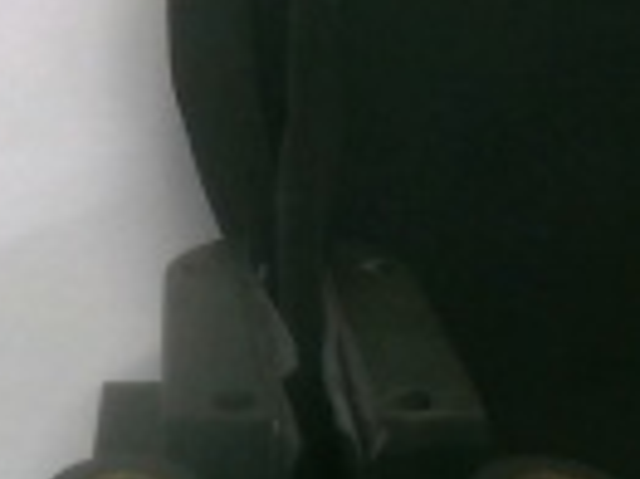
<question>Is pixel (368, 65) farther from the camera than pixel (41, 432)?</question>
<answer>Yes.</answer>
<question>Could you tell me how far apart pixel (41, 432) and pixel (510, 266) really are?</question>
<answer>56 mm.</answer>
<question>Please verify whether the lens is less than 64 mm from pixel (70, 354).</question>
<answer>No.</answer>
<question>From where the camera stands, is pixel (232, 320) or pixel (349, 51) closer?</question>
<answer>Pixel (232, 320).</answer>
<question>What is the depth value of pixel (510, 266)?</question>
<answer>126 mm.</answer>
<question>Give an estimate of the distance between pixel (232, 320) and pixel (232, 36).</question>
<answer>37 mm.</answer>
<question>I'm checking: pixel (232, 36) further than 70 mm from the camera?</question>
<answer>Yes.</answer>
